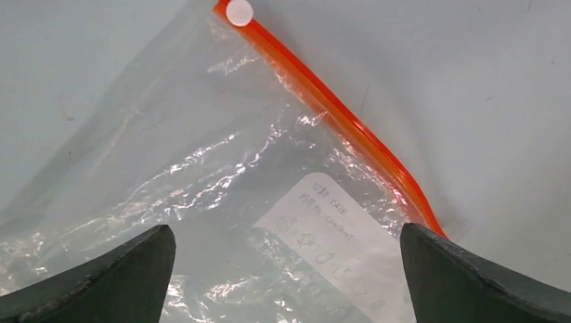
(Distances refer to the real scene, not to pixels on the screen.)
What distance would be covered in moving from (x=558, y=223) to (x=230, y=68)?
32.5 centimetres

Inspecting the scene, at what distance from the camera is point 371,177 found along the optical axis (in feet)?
0.994

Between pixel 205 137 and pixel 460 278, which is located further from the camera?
pixel 205 137

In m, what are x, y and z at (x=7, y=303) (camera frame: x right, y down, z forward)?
(-0.055, 0.028, 0.077)

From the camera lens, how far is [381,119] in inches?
11.77

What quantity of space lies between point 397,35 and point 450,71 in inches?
2.09

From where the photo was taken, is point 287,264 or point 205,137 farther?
point 287,264

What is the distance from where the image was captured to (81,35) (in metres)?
0.241

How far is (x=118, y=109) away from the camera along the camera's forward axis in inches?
9.89

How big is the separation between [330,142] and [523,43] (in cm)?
18.3

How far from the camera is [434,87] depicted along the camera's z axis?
30.8 centimetres

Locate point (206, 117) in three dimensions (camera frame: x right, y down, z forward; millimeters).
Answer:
(-52, -29, 266)

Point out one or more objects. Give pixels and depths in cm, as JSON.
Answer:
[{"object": "white paper label", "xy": [339, 249], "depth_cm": 30.3}]

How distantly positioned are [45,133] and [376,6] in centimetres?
23.3

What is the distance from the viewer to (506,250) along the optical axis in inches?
13.67

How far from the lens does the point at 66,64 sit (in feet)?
0.791

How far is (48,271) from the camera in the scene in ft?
0.825

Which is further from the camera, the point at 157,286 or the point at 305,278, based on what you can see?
the point at 305,278
